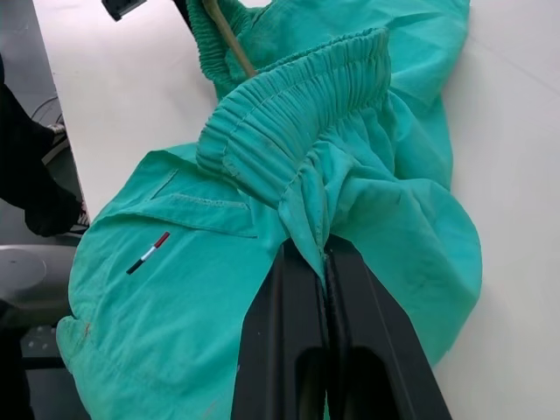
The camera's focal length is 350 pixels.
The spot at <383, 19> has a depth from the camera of 0.275m.
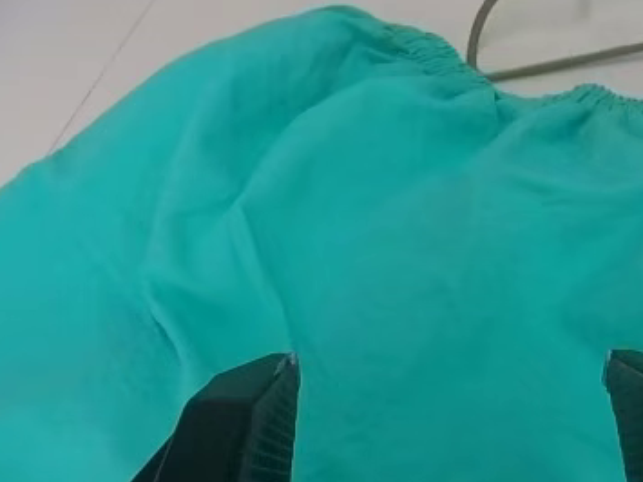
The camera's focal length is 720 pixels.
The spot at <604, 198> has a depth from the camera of 0.221m.
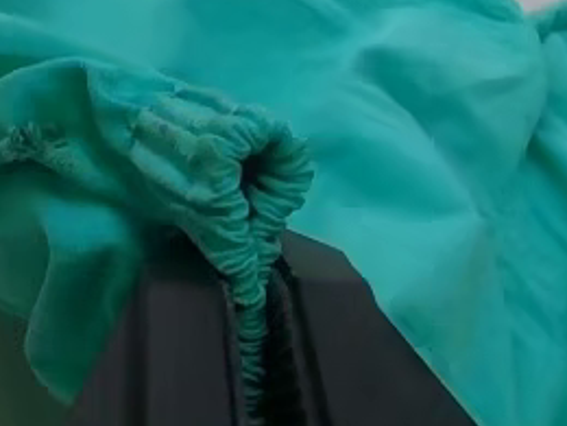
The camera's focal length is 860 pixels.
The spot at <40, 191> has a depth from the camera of 0.107m.
